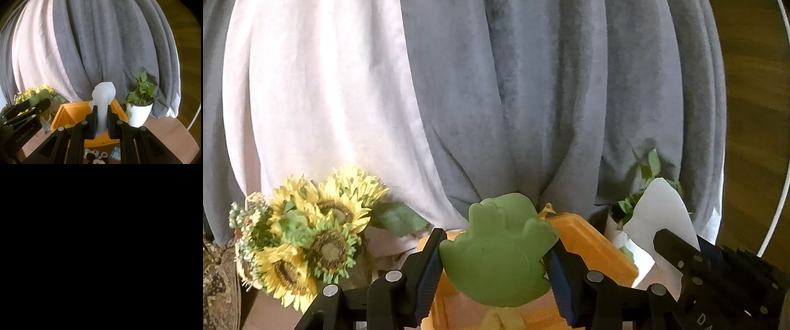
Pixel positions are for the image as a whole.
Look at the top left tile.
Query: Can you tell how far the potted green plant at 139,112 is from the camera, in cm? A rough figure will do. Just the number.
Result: 29
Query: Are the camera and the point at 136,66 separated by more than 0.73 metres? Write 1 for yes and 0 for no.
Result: 0
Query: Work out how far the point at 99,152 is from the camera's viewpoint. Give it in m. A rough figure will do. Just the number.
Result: 0.23
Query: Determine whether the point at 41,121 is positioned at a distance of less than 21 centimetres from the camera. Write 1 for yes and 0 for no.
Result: 0
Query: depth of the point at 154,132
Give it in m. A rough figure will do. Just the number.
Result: 0.28
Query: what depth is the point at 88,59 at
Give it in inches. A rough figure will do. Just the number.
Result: 14
